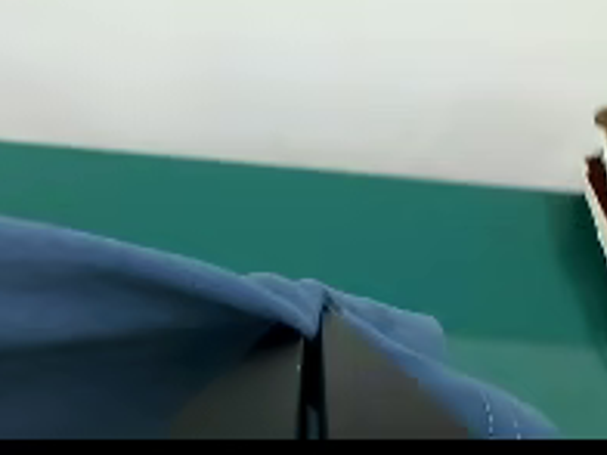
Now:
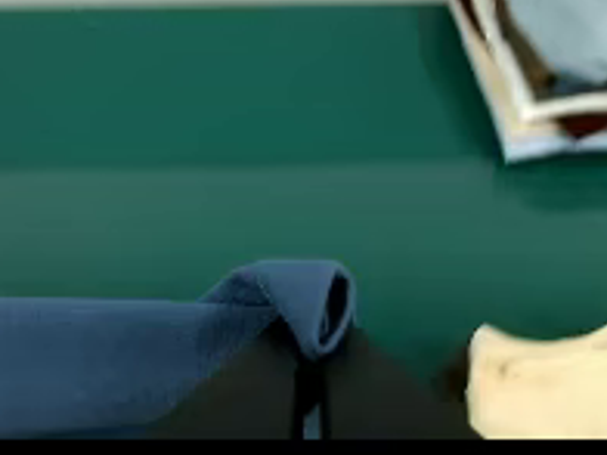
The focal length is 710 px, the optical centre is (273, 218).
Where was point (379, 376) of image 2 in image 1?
on the gripper
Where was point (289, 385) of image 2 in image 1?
on the gripper
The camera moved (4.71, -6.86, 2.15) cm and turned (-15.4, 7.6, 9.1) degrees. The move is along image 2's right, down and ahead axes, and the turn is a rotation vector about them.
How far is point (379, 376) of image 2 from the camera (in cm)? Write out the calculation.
Match in image 1: it moves with the camera, so can't triangulate
Estimated depth ~ 12.5 cm
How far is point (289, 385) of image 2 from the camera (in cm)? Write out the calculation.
Match in image 1: it moves with the camera, so can't triangulate
Estimated depth ~ 12.4 cm
